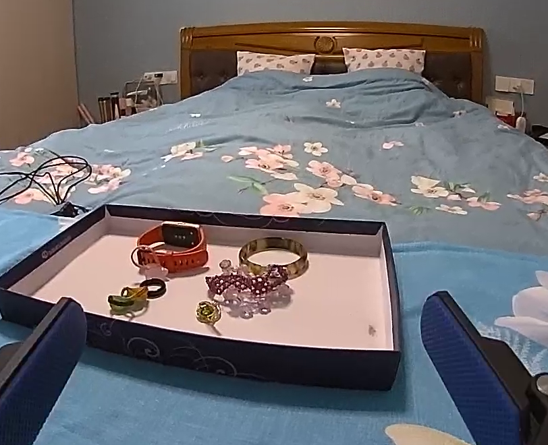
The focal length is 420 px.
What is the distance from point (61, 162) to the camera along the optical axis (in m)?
1.07

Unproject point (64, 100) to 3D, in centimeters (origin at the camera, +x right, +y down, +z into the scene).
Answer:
(-151.5, -86.7, 263.2)

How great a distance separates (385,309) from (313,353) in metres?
0.10

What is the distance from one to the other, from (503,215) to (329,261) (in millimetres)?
471

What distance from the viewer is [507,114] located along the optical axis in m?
2.05

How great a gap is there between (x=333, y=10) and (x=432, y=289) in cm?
221.5

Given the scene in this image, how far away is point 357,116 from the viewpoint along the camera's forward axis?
1.59 metres

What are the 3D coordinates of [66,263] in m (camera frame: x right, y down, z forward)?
(-0.198, 0.043, 0.362)

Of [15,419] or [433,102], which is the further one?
[433,102]

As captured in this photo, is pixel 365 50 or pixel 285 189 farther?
pixel 365 50

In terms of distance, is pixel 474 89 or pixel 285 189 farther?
pixel 474 89

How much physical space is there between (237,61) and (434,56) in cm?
110.2

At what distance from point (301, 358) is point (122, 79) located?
2840 mm

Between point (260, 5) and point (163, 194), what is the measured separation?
6.521 ft

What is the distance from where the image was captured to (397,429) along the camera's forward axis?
0.660ft

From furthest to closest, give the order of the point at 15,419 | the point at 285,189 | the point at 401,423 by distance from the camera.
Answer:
the point at 285,189, the point at 401,423, the point at 15,419

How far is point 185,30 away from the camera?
2346 mm

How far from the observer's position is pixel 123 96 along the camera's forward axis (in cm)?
259.8

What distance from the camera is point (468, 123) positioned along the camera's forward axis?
1.43m

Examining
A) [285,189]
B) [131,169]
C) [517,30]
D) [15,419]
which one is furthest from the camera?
[517,30]

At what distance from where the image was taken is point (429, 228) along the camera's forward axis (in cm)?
59.8

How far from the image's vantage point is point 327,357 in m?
0.22

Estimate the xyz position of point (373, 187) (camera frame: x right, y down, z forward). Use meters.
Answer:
(0.209, -0.072, 0.851)
